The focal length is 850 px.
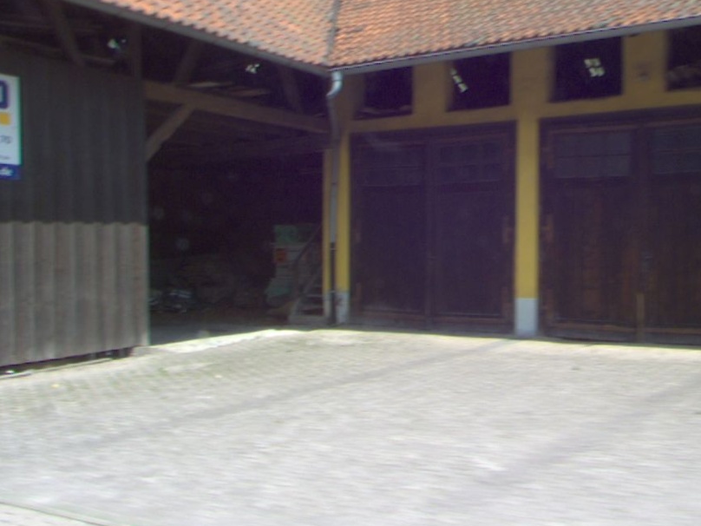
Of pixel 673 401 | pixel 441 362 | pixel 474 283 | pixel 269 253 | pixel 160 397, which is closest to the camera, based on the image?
pixel 673 401

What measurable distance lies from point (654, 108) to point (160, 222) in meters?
14.8

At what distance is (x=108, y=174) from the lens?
1260 cm

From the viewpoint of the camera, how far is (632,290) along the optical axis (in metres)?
12.8

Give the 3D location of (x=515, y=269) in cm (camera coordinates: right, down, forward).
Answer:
(278, 10, 1401)

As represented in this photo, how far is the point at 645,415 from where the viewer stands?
7.64 meters

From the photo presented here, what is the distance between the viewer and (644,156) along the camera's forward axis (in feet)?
41.4

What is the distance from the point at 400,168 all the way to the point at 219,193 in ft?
35.5

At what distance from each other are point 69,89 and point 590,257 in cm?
792

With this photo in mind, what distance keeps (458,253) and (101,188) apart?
230 inches

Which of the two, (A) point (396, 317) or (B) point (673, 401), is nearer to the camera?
(B) point (673, 401)

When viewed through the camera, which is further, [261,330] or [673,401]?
[261,330]

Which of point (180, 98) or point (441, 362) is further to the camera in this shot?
point (180, 98)

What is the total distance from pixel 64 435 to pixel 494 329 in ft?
26.3

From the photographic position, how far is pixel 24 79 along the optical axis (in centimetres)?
1169

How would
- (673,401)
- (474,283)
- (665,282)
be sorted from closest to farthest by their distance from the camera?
(673,401) → (665,282) → (474,283)

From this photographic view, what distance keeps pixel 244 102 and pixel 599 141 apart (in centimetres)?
594

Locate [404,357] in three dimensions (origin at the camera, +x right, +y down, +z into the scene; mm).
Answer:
(807, 1309, 12254)

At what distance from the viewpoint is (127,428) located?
8.21 metres

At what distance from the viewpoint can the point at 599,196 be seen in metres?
13.1

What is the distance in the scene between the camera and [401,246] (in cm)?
1557

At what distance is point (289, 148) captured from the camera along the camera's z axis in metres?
17.3

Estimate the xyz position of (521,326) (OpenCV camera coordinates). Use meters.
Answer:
(2.87, 1.02, 13.98)
